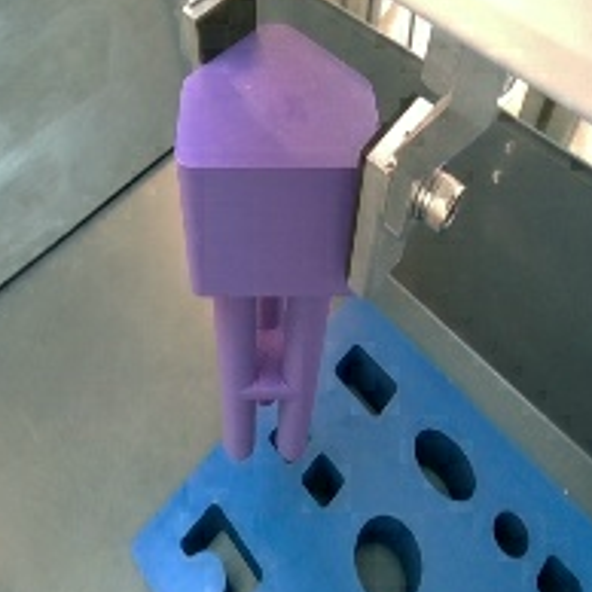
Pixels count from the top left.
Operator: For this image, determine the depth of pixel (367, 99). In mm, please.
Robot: 126
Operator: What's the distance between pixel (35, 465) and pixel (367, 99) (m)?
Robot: 0.378
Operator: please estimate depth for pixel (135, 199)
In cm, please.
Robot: 52.3
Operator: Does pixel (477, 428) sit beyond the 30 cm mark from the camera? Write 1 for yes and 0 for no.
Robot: 1
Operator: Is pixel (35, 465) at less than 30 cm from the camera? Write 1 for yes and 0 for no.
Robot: 0
